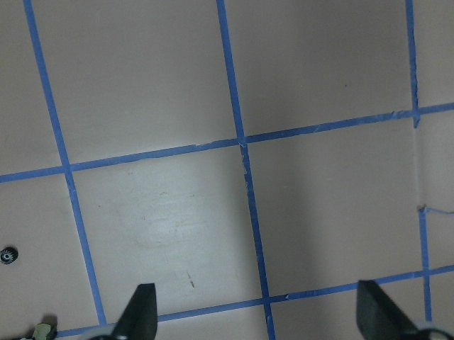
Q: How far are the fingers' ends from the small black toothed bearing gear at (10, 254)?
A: approximately 436 mm
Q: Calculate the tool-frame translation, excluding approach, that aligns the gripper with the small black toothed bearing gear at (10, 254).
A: left: 318 mm; down: 91 mm
